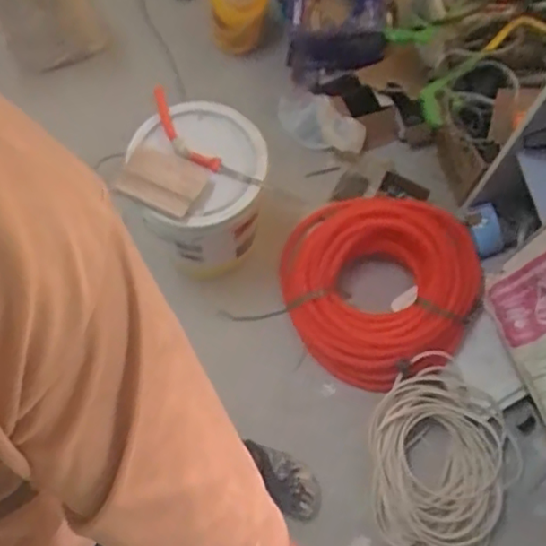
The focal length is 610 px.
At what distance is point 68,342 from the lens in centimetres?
24.3

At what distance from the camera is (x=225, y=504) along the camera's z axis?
1.136 feet

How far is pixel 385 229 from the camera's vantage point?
146.9 centimetres

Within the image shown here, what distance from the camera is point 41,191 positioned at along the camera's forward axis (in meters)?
0.226

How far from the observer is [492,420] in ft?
4.583

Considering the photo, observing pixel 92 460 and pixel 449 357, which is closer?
pixel 92 460

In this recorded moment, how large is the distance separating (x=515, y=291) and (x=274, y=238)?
547 millimetres

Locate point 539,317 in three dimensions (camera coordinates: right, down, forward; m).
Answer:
(0.531, 0.089, 1.223)

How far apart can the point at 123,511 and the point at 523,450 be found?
1.318m

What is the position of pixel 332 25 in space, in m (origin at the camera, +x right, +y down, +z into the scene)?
(0.142, -0.593, 1.482)

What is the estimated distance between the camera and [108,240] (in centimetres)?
25.1

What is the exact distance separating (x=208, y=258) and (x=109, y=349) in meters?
1.124

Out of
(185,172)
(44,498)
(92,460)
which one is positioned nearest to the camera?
(92,460)

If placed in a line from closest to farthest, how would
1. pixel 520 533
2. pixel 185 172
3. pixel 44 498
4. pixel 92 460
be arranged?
1. pixel 92 460
2. pixel 44 498
3. pixel 185 172
4. pixel 520 533

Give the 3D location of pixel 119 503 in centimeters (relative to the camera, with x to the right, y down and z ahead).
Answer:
(-7.5, 11.3, 30.1)

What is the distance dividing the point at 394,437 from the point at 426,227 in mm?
492

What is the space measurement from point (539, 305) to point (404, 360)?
0.339 meters

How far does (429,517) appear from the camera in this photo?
4.360 ft

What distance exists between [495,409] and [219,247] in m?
0.734

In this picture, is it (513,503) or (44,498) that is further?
(513,503)

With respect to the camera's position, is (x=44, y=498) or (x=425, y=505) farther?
(x=425, y=505)

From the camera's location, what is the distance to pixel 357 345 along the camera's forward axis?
1.454 m

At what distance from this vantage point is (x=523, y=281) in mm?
1221
